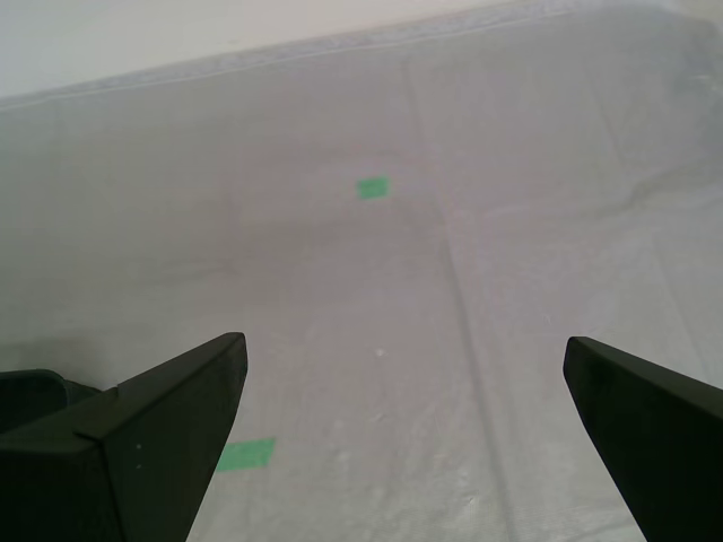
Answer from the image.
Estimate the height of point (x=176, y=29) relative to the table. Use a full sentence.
Relative to the table, the height of point (x=176, y=29) is 4.2 cm.
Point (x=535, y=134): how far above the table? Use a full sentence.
Measured up from the table, point (x=535, y=134) is at 0.0 cm.
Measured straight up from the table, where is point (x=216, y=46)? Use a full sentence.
Relative to the table, the height of point (x=216, y=46) is 1.5 cm.
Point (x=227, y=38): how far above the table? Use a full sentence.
Point (x=227, y=38) is 2.1 cm above the table.
